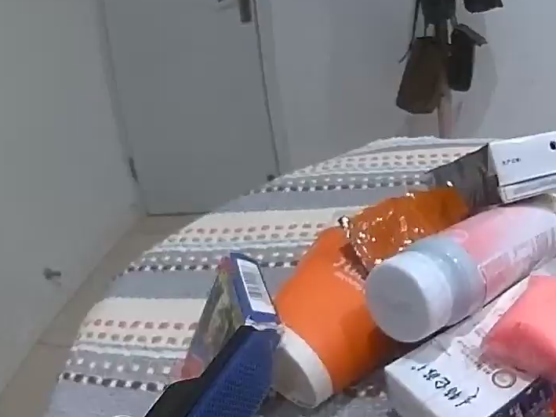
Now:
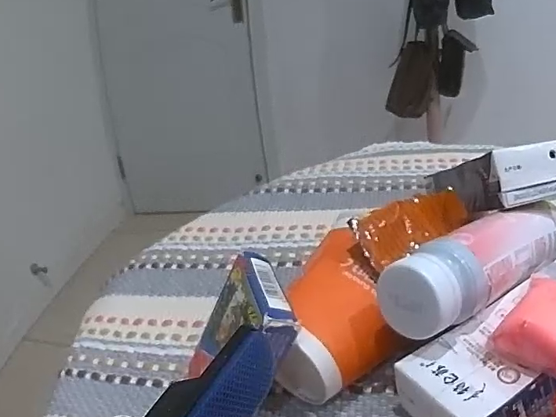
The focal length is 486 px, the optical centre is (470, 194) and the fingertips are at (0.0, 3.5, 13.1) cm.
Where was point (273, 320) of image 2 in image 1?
[256, 323]
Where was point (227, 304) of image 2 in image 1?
[213, 307]
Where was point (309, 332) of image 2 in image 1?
[296, 335]
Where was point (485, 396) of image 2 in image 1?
[478, 401]
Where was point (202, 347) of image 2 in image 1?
[192, 350]
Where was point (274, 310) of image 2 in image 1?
[257, 313]
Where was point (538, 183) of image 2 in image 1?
[538, 175]
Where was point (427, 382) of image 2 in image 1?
[418, 387]
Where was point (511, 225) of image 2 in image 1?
[510, 220]
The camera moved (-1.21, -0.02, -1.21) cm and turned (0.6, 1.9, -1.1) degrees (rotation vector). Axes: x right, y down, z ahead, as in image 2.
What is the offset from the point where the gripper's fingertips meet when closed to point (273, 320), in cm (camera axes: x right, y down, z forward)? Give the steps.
In image 1: (256, 323)
Lens distortion: too large to triangulate
Depth by eye ~ 19.0 cm
Right of the camera ~ -8.4 cm
Down from the camera ~ 5.4 cm
From the fingertips = (right, down, depth) - fingertips = (-8.4, 5.4, 19.0) - (0.0, 3.5, 13.1) = (-8.4, 1.9, 5.9) cm
Is that point where the fingertips would close? no
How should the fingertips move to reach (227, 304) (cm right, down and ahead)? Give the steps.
In image 1: (213, 307)
Lens distortion: too large to triangulate
Depth by eye ~ 21.3 cm
Right of the camera ~ -12.0 cm
Down from the camera ~ 5.4 cm
From the fingertips = (right, down, depth) - fingertips = (-12.0, 5.4, 21.3) - (0.0, 3.5, 13.1) = (-12.0, 1.9, 8.2) cm
Is that point where the fingertips would close? no
